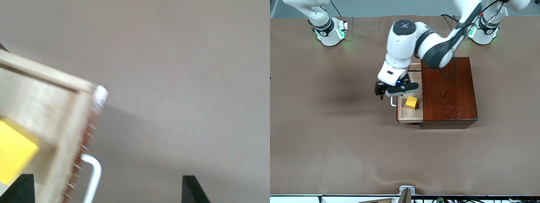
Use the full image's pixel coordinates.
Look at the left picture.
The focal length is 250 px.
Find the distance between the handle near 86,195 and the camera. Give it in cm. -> 43.8
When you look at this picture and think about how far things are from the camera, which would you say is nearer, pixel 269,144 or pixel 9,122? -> pixel 9,122
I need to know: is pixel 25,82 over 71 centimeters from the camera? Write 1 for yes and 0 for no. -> 0
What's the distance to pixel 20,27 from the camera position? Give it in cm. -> 40.6
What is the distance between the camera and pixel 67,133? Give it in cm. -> 28.7
